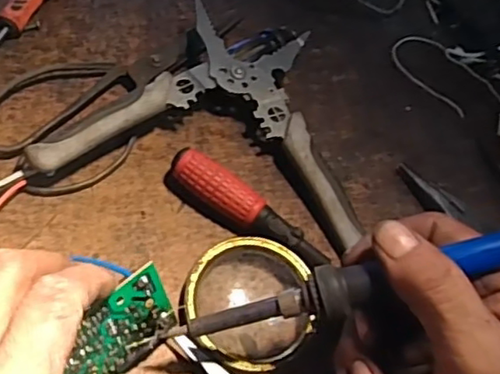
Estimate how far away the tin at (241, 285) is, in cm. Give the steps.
Edges: (248, 236), (248, 373)
True span: about 7.4 cm
Span in the image = 373 - 236 = 137 px
Focal length: about 600 px
Distance from the camera = focal length * true span / span in the image = 600 * 7.4 / 137 = 32.4 cm
